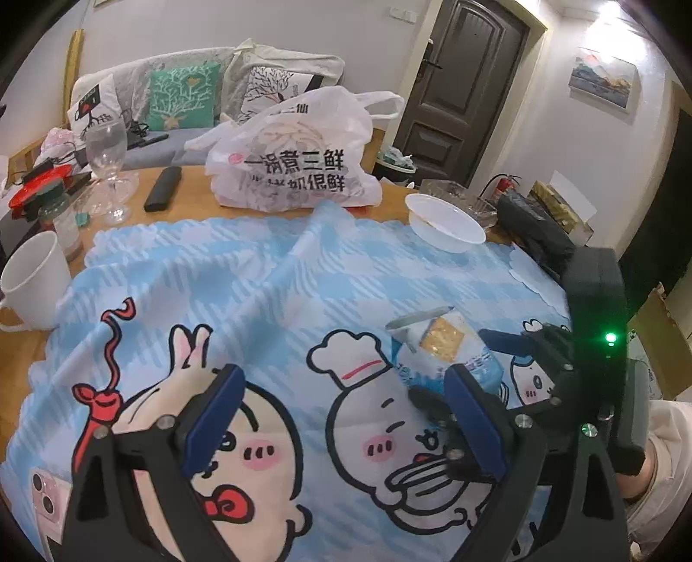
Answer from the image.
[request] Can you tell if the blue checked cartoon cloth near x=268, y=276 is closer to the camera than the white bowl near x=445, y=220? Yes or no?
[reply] yes
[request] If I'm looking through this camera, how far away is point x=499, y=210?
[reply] From where the picture was taken, point x=499, y=210 is about 45.3 cm away.
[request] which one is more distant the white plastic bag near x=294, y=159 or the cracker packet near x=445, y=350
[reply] Comparing the cracker packet near x=445, y=350 and the white plastic bag near x=294, y=159, the more distant object is the white plastic bag.
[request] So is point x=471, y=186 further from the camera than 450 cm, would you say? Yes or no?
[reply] no
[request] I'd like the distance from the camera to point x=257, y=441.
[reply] Relative to the camera, point x=257, y=441 sits at a depth of 13.9 cm.
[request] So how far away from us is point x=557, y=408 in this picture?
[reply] The depth of point x=557, y=408 is 10.4 cm.
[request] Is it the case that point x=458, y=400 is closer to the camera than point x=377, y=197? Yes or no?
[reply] yes
